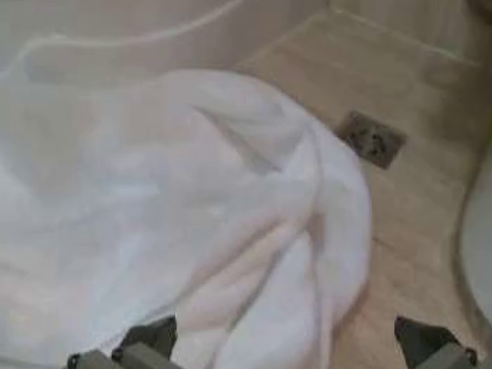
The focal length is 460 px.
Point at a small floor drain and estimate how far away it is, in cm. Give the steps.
Location: (373, 139)
Endpoints: (342, 123), (397, 153)
Apparent size = sqrt((397 - 342)**2 + (153 - 123)**2) = 63 px
True size ~ 9.7 cm
Distance from the camera = focal length * true size / apparent size = 460 * 9.7 / 63 = 70.8 cm
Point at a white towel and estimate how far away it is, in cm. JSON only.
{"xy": [188, 195], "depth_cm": 51.5}
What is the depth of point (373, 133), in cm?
76.5
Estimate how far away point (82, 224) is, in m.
0.46
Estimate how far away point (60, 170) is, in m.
0.53
